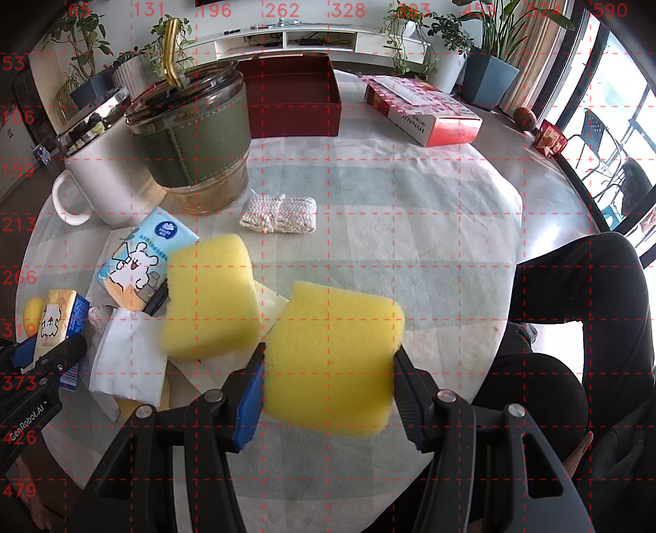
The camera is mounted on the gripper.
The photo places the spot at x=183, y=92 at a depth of 9.0cm.
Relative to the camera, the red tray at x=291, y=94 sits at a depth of 29.2cm.
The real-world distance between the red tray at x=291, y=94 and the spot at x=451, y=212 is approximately 28.6cm.
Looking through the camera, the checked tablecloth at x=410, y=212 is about 20.2cm away.
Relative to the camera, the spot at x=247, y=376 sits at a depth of 8.7cm.
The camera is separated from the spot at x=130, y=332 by 11.4cm.
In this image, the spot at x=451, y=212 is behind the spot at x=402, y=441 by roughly 8.1cm.
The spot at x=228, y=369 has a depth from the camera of 13.7cm.
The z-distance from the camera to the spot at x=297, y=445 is 12.4cm.
